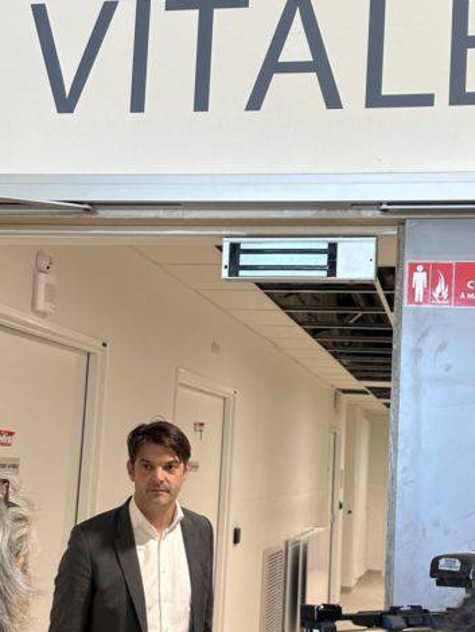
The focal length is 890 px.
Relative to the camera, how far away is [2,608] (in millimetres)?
1358

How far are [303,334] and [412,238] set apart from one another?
11.9ft

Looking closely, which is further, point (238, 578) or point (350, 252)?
point (238, 578)

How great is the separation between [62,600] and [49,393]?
73 cm

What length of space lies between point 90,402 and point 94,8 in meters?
1.65

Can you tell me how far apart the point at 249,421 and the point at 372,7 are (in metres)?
3.95

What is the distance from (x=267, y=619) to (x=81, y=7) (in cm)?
500

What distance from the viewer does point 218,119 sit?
1.76 metres

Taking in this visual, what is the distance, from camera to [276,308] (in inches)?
176

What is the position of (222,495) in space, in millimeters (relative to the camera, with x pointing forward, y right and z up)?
(4818, -79, -985)

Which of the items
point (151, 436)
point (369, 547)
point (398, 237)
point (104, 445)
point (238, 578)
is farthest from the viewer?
point (369, 547)

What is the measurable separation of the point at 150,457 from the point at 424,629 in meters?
1.58

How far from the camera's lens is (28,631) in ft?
9.49

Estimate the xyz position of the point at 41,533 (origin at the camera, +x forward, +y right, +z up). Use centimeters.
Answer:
(289, -64, -71)

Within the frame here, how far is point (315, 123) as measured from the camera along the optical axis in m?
1.71

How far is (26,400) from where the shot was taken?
2819 millimetres

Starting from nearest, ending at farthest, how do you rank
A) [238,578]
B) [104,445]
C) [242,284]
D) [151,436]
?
[151,436], [104,445], [242,284], [238,578]

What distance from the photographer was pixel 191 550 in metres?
2.71

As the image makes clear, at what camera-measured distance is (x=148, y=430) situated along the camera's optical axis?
2669mm

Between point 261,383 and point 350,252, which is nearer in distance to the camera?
point 350,252

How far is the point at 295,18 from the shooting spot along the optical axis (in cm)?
174

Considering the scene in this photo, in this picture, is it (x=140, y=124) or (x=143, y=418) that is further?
(x=143, y=418)

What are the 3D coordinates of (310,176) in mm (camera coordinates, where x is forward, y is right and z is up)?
(1653, 136, 257)
